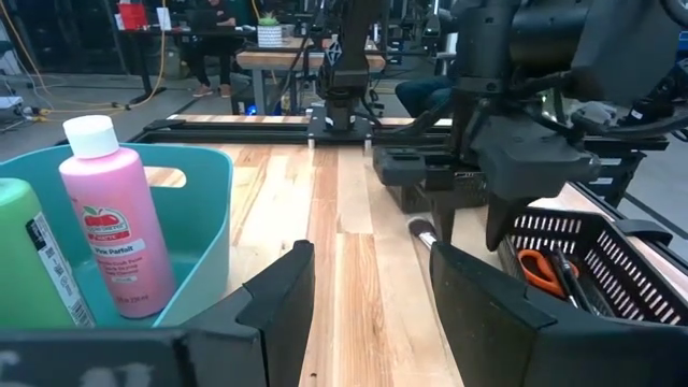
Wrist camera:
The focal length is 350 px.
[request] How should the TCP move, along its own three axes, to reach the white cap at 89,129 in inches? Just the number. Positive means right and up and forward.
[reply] (-7.2, 0.7, 5.4)
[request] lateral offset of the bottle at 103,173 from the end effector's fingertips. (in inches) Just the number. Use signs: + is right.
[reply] -6.9
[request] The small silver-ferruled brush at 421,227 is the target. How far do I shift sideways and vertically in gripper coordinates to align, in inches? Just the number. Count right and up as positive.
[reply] (3.1, -4.7)
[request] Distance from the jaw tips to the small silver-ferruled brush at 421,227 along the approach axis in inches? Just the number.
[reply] 10.9
